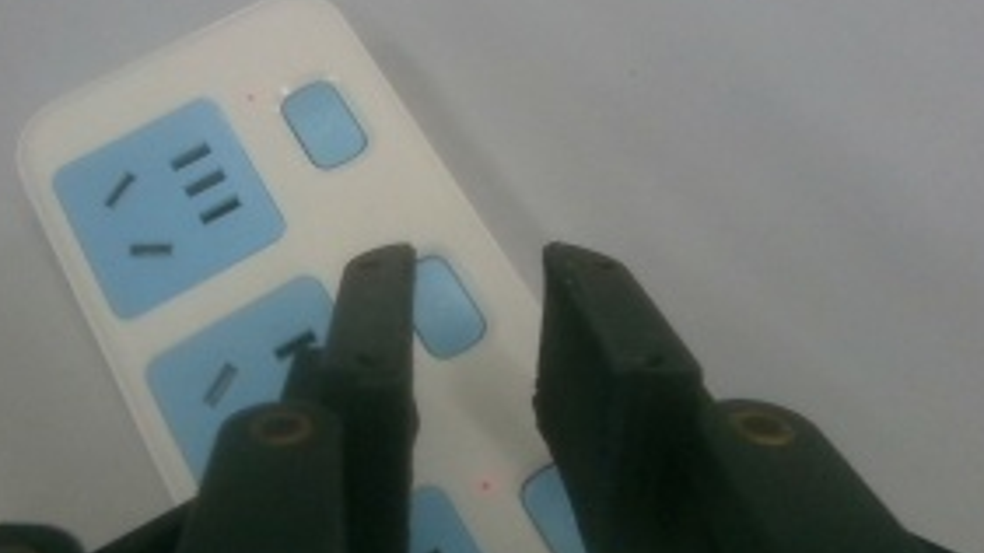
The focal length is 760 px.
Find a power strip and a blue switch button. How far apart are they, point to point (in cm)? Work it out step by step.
Power strip: pixel (236, 162), depth ~ 14.4 cm
Blue switch button: pixel (316, 113), depth ~ 14.8 cm
Offset across the image ~ 1.8 cm
Depth offset = 14.8 - 14.4 = 0.4 cm
Straight-line distance = sqrt(offset across the image**2 + depth offset**2) = sqrt(1.8**2 + 0.4**2) = 1.8 cm
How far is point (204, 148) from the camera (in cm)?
14.5
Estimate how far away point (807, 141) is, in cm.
17.9
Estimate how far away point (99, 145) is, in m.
0.146
